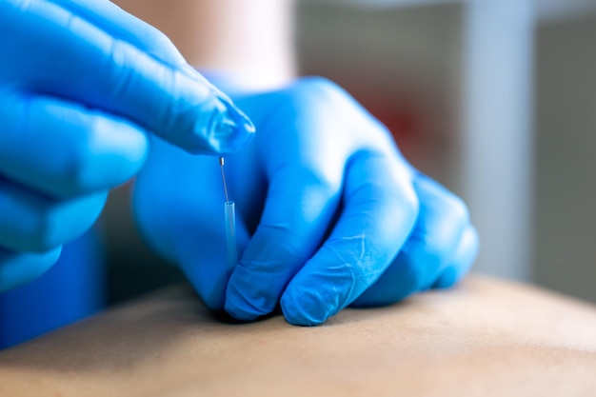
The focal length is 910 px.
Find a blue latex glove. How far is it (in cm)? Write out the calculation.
Location: (305, 213)
Endpoints: (133, 199), (473, 228)
Size in pixels = sqrt((473 - 133)^2 + (228 - 199)^2) = 341 px
True size: about 9.3 cm
Distance from the camera = focal length * true size / size in pixels = 910 * 9.3 / 341 = 24.8 cm
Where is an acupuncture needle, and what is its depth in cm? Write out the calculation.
Location: (229, 222)
Endpoints: (223, 157), (233, 266)
Size in pixels = sqrt((233 - 223)^2 + (266 - 157)^2) = 109 px
True size: about 2.8 cm
Distance from the camera = focal length * true size / size in pixels = 910 * 2.8 / 109 = 23.4 cm
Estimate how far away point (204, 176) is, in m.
0.256
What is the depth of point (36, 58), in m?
0.203
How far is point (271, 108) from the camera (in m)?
0.268
